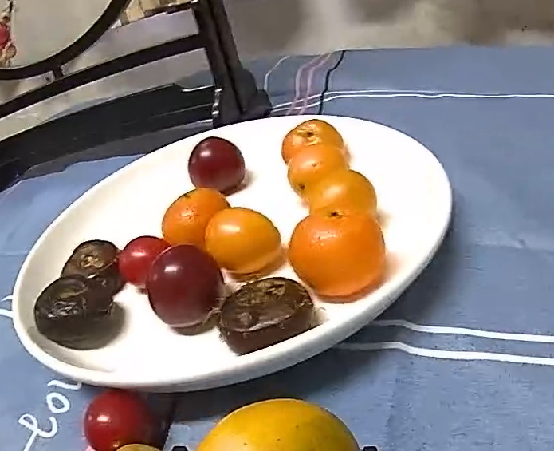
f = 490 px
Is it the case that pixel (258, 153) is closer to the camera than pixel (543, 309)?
no
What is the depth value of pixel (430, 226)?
22.6 centimetres
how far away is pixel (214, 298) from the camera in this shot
22.6 centimetres
